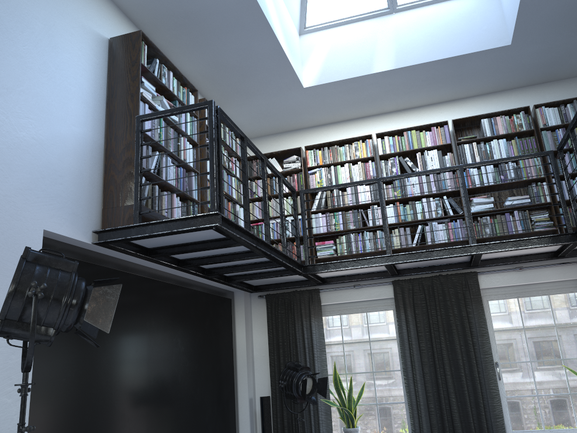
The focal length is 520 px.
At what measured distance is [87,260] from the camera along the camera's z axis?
370 centimetres

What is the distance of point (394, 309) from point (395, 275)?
414 millimetres

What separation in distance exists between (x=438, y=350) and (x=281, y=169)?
2.81 m

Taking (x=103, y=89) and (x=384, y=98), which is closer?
(x=103, y=89)

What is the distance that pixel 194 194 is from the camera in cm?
469

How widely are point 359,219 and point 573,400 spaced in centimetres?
289

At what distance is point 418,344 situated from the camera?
5760 mm

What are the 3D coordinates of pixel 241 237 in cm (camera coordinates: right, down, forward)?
(-34, 15, 374)

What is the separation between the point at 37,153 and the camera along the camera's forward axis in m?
3.20

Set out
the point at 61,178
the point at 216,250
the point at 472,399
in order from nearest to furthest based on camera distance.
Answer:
the point at 61,178 → the point at 216,250 → the point at 472,399

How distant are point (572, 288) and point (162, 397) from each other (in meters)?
4.38

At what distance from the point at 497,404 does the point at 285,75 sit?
4.10 meters

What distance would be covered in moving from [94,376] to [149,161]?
1.60m

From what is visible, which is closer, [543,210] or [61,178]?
[61,178]

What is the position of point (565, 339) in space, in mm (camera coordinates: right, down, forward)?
(2955, 1310, 5571)

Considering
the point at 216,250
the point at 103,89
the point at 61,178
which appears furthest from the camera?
the point at 216,250

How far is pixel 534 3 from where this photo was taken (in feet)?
15.3

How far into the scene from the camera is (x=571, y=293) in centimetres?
566

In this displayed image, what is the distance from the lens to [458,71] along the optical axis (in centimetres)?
575

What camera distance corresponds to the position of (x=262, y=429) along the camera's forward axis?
5.87 m

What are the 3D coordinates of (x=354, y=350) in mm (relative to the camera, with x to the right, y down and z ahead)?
(778, 1571, 6161)

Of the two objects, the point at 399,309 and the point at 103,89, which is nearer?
the point at 103,89

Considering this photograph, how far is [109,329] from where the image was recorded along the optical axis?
2186 millimetres
